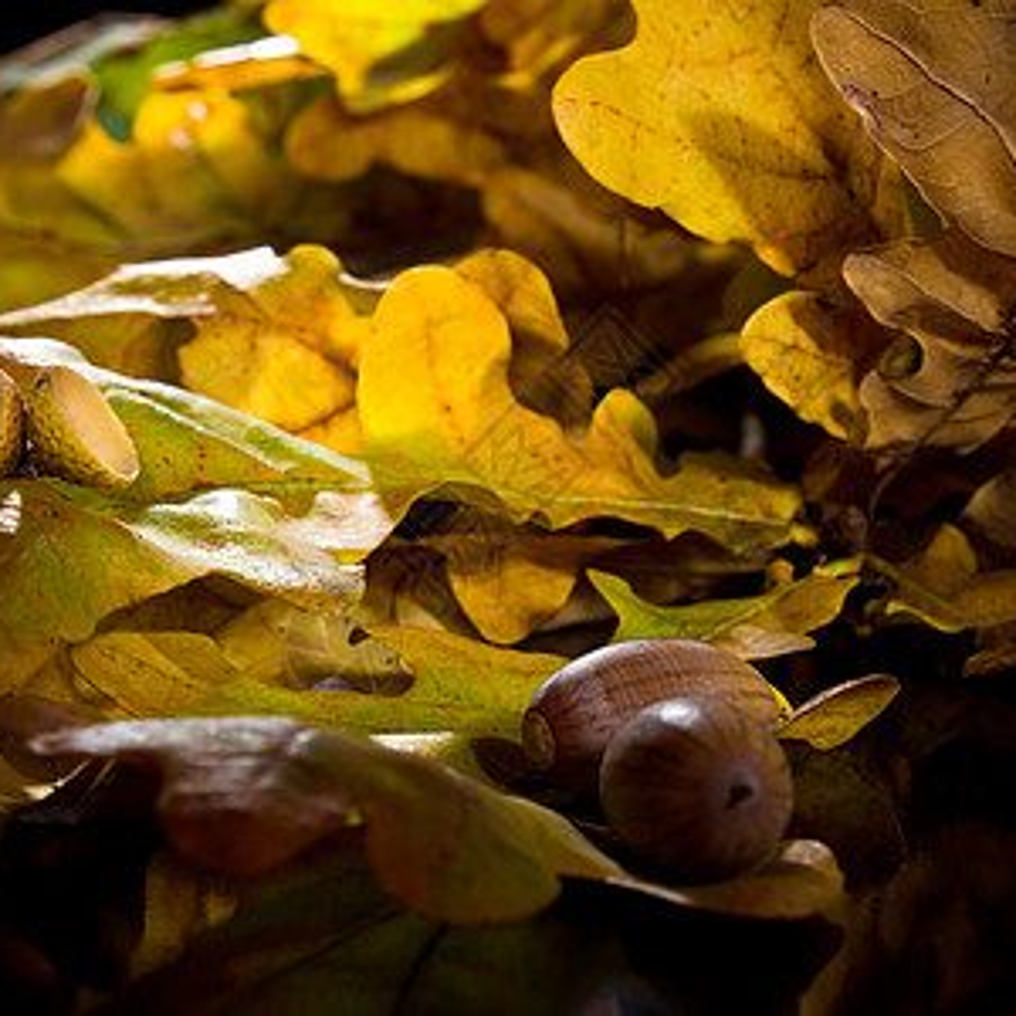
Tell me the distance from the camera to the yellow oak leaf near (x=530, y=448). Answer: 22.9 centimetres
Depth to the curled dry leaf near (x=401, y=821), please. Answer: 16.4 centimetres
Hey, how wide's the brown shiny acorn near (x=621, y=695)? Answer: 1.5 centimetres
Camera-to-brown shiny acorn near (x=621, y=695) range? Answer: 18.8 centimetres
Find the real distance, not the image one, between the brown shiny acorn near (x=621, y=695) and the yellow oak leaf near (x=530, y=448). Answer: 5.0 centimetres
